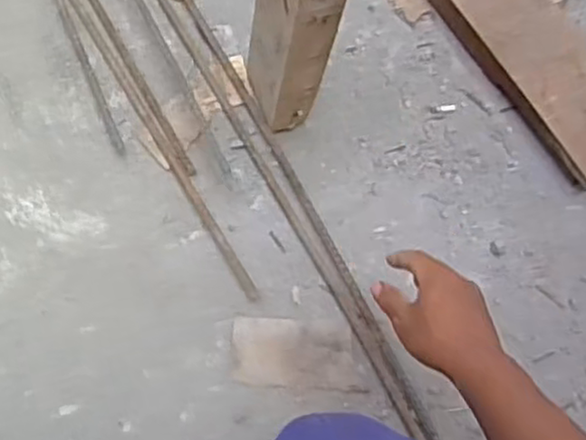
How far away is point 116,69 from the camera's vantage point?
987mm

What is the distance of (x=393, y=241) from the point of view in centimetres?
93.3

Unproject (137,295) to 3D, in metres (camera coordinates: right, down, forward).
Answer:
(-0.199, 0.095, 0.876)

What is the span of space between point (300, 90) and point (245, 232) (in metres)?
0.19

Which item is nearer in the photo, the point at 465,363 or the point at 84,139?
the point at 465,363

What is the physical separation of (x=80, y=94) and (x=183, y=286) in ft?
1.02

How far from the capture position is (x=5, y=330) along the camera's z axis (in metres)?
0.85

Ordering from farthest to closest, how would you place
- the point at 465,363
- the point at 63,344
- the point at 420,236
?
the point at 420,236 → the point at 63,344 → the point at 465,363

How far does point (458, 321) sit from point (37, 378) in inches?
20.37

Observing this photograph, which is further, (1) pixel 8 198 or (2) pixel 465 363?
(1) pixel 8 198

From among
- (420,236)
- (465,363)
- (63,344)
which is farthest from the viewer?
(420,236)

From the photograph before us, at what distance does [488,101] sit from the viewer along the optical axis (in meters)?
1.02

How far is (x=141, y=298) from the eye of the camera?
87.6 cm

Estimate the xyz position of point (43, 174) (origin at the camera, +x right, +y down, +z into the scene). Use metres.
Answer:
(-0.338, -0.061, 0.930)

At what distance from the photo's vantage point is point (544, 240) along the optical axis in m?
0.97

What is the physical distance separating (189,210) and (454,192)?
345 millimetres

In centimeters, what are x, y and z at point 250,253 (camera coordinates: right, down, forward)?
(-5.8, 4.4, 91.5)

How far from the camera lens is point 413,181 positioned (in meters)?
0.97

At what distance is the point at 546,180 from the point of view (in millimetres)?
980

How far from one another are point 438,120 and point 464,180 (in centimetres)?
9.2

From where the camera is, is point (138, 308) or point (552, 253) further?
point (552, 253)

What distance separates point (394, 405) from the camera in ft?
2.80

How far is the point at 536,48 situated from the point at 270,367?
20.84 inches
